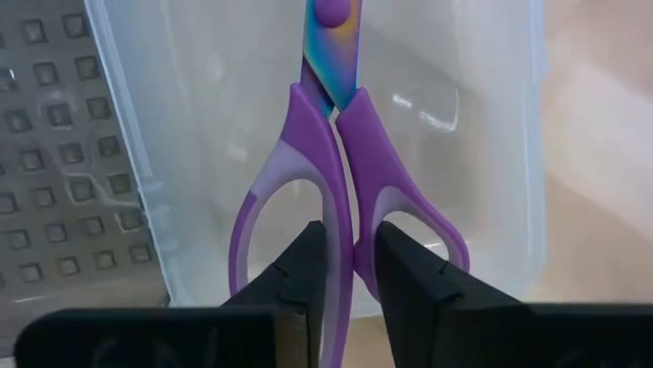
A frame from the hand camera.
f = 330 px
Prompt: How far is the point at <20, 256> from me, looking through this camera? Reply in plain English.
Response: I'd say 0.164 m.

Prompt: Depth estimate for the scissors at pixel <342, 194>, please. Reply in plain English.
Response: Roughly 0.101 m from the viewpoint.

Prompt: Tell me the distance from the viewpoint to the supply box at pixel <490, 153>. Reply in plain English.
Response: About 0.141 m.

